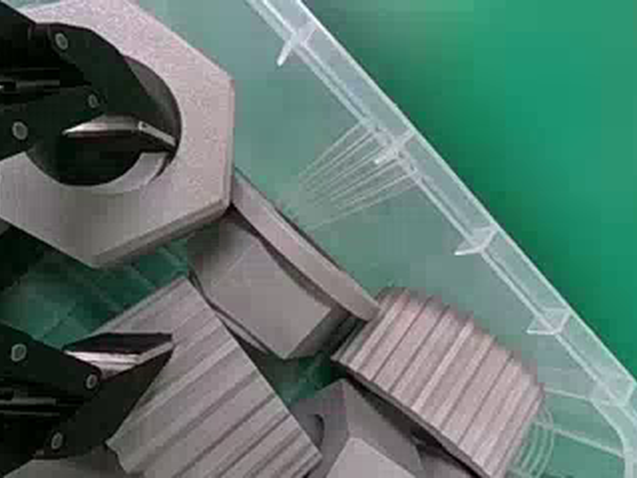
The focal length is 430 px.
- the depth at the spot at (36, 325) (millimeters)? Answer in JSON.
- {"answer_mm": 233}
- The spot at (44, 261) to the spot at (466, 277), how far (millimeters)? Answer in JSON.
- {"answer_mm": 213}
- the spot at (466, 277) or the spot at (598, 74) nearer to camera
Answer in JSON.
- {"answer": "spot at (466, 277)"}
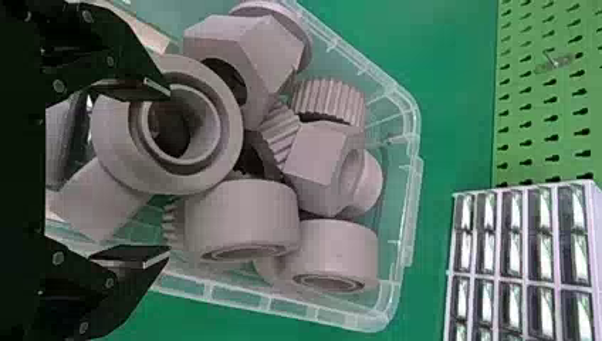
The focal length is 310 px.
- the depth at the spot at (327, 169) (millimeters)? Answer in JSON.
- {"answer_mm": 274}
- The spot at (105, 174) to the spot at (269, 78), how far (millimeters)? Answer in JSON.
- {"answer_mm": 144}
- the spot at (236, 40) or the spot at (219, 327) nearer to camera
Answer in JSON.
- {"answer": "spot at (236, 40)"}
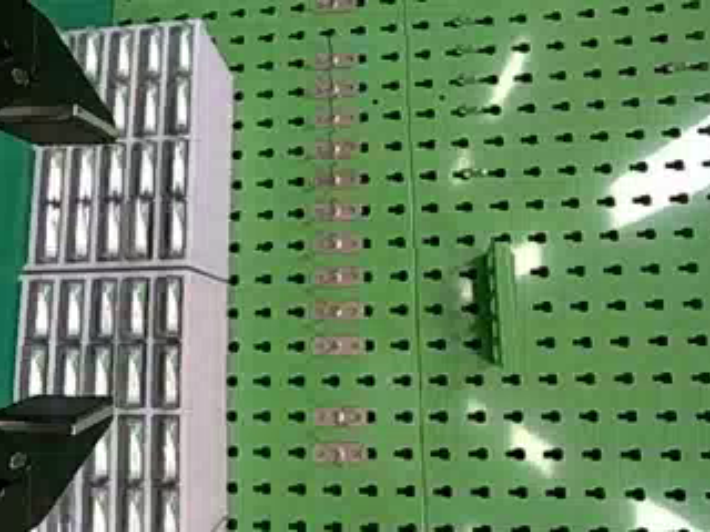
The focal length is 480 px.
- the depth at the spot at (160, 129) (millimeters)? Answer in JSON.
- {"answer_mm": 595}
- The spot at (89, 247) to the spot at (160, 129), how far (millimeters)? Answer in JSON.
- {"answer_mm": 173}
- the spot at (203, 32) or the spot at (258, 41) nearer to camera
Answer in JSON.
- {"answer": "spot at (203, 32)"}
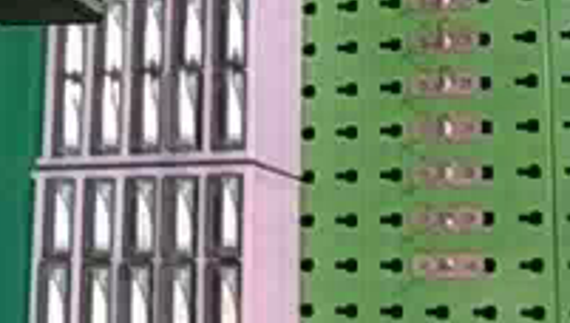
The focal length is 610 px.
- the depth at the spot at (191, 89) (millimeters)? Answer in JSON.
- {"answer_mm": 579}
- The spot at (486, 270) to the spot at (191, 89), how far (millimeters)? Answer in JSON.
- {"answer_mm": 364}
